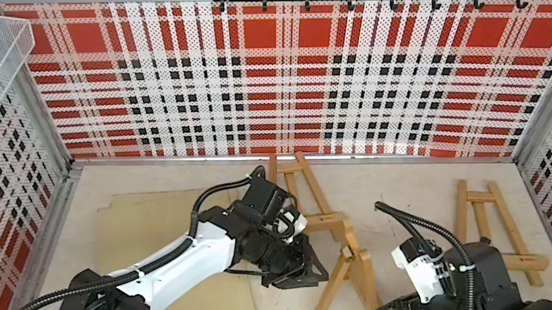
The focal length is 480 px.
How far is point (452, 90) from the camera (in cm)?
113.2
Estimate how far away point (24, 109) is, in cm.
109.3
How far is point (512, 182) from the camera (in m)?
1.207
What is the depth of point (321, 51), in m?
1.048
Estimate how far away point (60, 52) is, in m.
1.030
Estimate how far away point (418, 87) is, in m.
1.129
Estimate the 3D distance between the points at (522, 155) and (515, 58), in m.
0.278
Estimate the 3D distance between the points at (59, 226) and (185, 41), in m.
0.518
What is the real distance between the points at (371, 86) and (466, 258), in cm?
64.8
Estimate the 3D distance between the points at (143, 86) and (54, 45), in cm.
19.8
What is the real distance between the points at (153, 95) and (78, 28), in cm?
21.2
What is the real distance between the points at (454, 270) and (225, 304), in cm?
48.5
